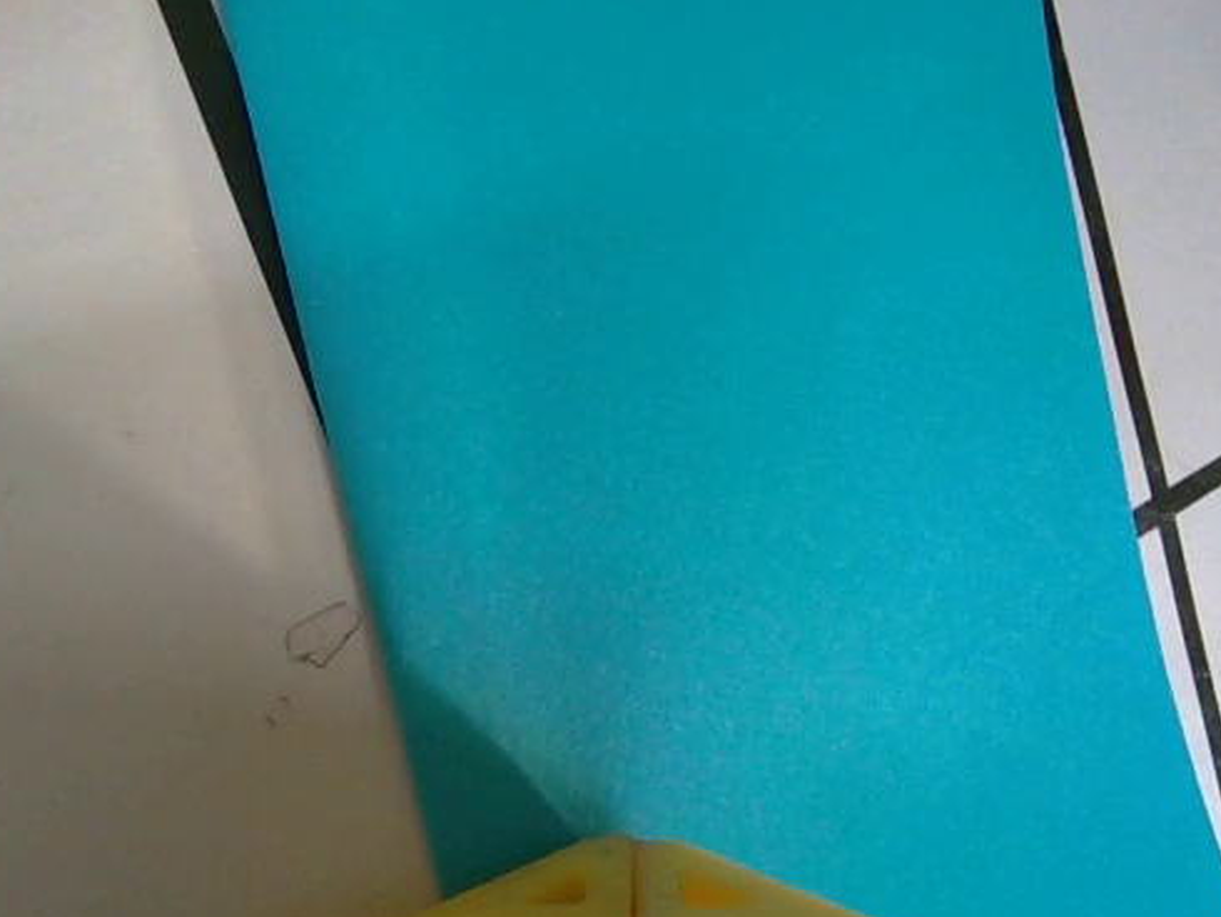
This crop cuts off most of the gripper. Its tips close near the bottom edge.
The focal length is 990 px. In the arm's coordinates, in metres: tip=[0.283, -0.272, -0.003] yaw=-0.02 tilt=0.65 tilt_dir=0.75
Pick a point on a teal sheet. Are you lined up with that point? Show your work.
Teal sheet: at (681, 232)
Going straight down, the gripper lands at: (615, 895)
Gap right in the picture ≈ 0.005 m
Gap up in the picture ≈ 0.062 m
Picture right, in the arm's axes = (cos(yaw), sin(yaw)) = (cos(-0.02), sin(-0.02)) = (1.000, -0.020)
Picture up, in the arm's axes = (-sin(yaw), cos(yaw)) = (0.020, 1.000)
Move = gap right · picture right + gap up · picture up = 0.005 · (1.000, -0.020) + 0.062 · (0.020, 1.000) = (0.006, 0.062) m
Target = tip + move = (0.283, -0.272) + (0.006, 0.062) = (0.289, -0.210) m
Length of the move = √(0.006² + 0.062²) = 0.062 m
Lined up (within 0.02 m)? 0.062 ≥ 0.02, so no
